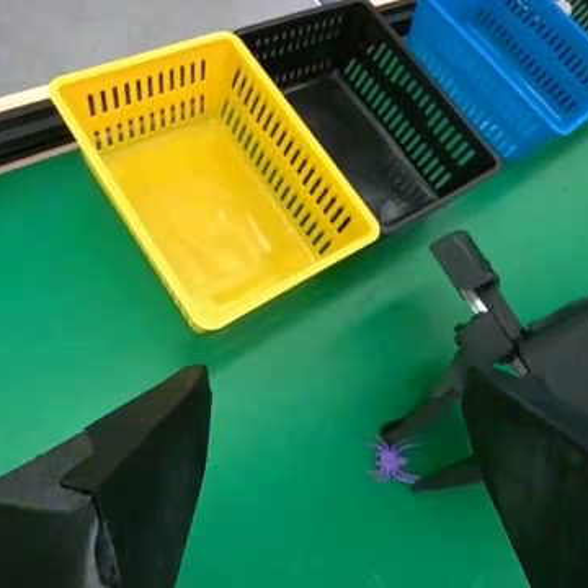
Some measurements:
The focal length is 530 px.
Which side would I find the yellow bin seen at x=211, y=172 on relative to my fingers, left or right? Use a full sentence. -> The yellow bin seen at x=211, y=172 is positioned to the gripper's left.
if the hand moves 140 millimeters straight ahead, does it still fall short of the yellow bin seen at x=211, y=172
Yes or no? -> Yes.
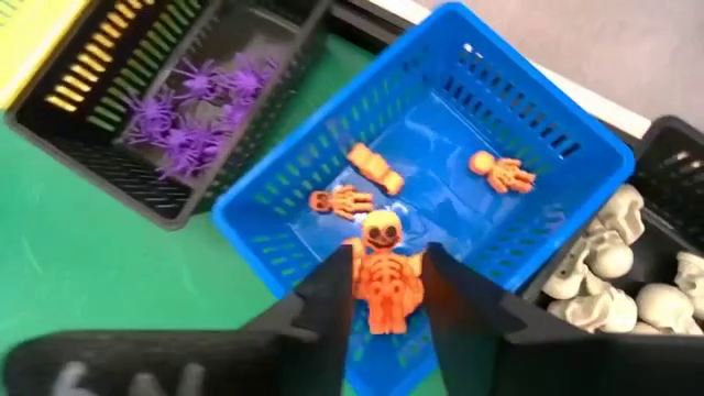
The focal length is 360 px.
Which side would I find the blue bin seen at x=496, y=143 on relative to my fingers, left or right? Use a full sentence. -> The blue bin seen at x=496, y=143 is positioned to the gripper's right.
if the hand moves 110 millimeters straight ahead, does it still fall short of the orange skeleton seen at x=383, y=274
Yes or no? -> No.
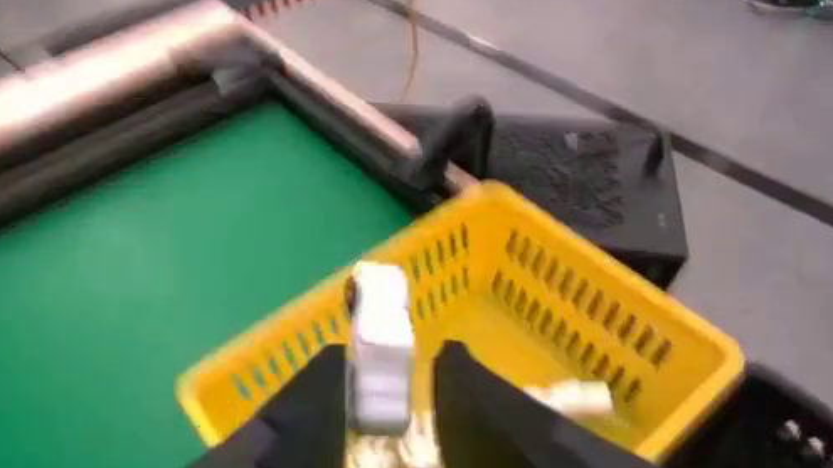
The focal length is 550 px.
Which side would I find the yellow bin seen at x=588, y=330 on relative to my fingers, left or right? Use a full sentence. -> The yellow bin seen at x=588, y=330 is positioned to the gripper's right.
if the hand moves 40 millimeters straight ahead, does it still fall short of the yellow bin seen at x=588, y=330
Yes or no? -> Yes.
